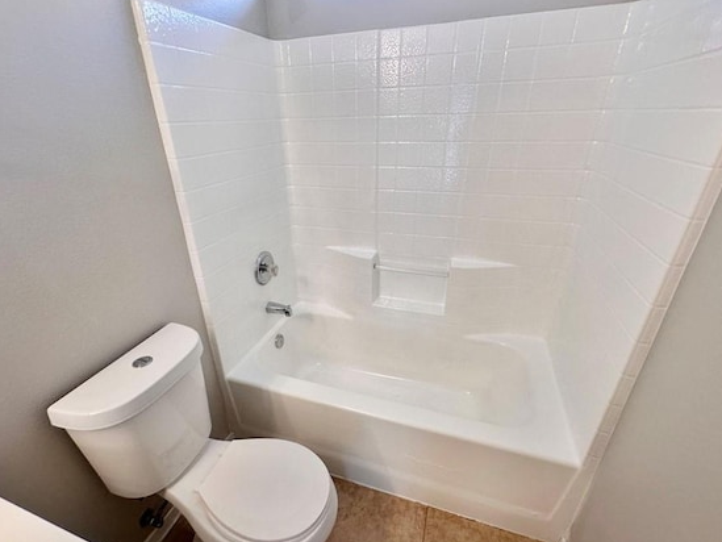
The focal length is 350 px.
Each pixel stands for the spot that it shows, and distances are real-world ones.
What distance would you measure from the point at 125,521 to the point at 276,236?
1218mm

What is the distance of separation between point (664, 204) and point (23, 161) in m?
1.44

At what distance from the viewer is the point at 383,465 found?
1336mm

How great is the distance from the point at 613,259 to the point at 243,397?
1406mm

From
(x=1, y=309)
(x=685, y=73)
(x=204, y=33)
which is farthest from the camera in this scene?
(x=204, y=33)

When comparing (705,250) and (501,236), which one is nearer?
(705,250)

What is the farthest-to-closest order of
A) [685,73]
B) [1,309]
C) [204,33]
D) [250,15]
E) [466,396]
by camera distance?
1. [466,396]
2. [250,15]
3. [204,33]
4. [685,73]
5. [1,309]

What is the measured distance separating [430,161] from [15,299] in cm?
141

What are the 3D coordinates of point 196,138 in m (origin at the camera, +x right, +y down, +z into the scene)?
(-0.54, -0.43, 1.13)

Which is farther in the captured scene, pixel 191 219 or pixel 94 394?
pixel 191 219

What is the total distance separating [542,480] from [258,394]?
3.42 feet

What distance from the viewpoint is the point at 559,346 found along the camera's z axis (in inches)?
57.0

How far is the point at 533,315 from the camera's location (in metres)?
1.63

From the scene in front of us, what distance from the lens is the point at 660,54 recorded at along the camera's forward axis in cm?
101

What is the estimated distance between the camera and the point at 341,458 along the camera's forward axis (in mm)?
1401

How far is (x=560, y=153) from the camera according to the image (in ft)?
4.54

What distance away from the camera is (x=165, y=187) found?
1.07m

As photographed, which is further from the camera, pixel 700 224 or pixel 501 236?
pixel 501 236

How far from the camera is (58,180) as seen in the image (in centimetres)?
78

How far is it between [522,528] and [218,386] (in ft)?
4.20

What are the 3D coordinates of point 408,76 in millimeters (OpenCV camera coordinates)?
(179, -754, 1412)

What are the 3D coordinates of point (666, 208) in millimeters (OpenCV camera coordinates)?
(706, -142, 861)

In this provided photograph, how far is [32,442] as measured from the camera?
2.56ft
